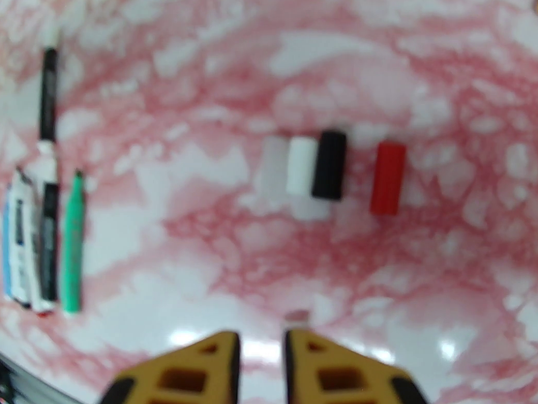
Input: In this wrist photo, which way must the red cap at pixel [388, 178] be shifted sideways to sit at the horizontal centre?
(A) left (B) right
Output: A
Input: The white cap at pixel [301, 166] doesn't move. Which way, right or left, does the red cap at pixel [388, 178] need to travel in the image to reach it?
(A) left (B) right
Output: A
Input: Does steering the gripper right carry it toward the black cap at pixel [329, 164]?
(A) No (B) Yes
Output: B
